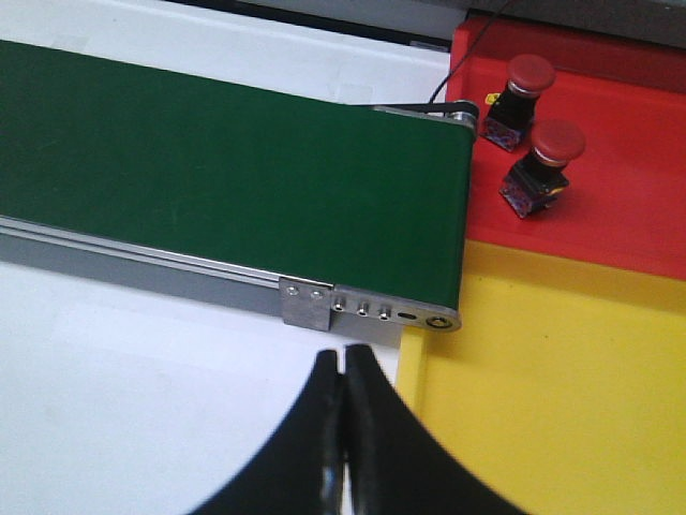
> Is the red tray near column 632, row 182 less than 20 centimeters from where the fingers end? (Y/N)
N
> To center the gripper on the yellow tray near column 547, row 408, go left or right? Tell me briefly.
Should be right.
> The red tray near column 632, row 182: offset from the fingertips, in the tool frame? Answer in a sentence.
You'd move 24.8 centimeters to the right, 4.0 centimeters down and 35.5 centimeters forward.
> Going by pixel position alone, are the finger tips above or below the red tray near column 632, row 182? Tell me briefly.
In the image, the finger tips are below the red tray near column 632, row 182.
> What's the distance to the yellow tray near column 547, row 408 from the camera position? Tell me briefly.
Estimated at 35.6 centimeters.
